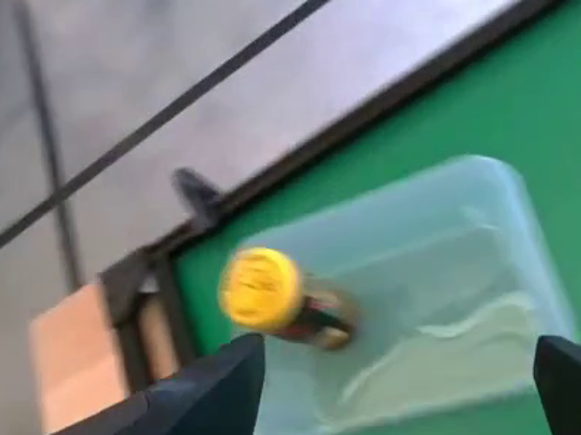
[request] Quick check: the yellow-lidded spice jar at (x=280, y=302) wider than 4.2 inches? Reply YES or NO.
[reply] NO
[request] From where this photo was taken, how far away is the yellow-lidded spice jar at (x=280, y=302)? I need it in inches. No need to be exact. Use a full sentence.
[reply] Seen from the camera, the yellow-lidded spice jar at (x=280, y=302) lies at a depth of 11 inches.
